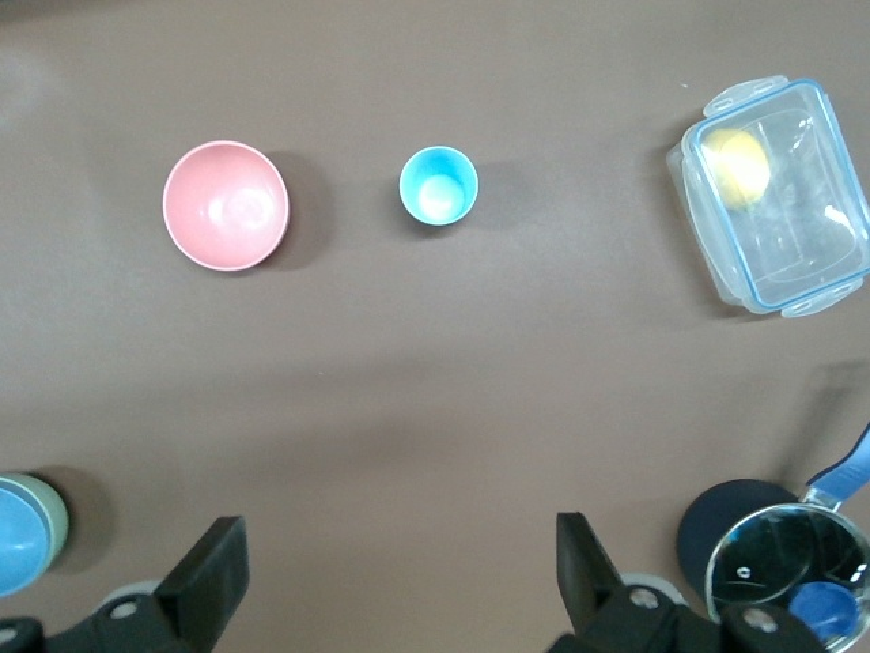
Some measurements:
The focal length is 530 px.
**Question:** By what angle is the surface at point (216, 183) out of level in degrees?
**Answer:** 25 deg

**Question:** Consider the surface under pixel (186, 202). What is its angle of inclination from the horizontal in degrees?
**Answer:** 35 deg

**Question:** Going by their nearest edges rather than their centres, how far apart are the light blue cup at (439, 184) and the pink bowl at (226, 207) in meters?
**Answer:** 0.126 metres

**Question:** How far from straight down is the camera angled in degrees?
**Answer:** 6 deg

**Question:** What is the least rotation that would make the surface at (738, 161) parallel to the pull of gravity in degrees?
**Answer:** 82 deg

